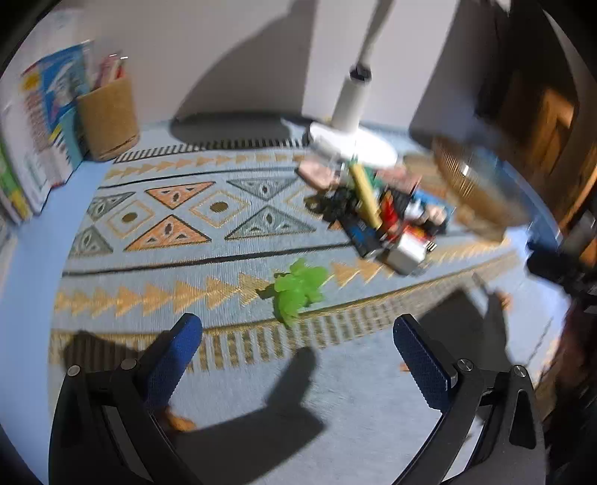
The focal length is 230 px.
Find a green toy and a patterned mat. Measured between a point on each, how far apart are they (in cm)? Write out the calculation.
Green toy: at (298, 289), depth ≈ 16.6 cm
Patterned mat: at (156, 224), depth ≈ 19.3 cm
Offset across the image ≈ 14.7 cm
Depth offset = 19.3 - 16.6 = 2.7 cm
Straight-line distance = sqrt(offset across the image^2 + depth offset^2) = sqrt(14.7^2 + 2.7^2) = 14.9 cm
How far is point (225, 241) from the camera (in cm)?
19.6
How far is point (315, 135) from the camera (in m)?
0.33
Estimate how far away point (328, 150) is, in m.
0.31
